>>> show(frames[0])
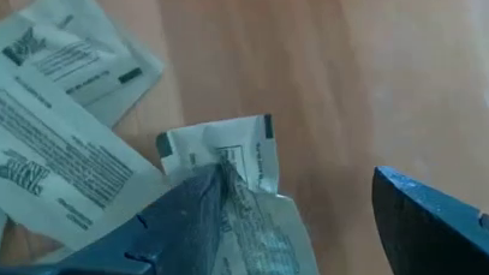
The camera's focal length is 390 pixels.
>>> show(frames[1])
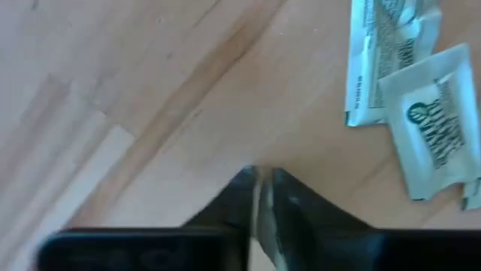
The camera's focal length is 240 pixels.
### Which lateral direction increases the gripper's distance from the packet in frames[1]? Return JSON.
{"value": "left"}

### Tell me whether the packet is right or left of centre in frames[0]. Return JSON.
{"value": "left"}

